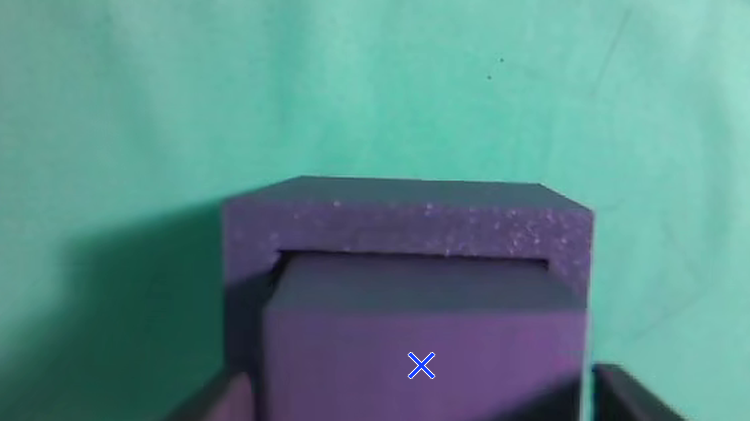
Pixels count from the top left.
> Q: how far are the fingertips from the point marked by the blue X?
1.7 centimeters
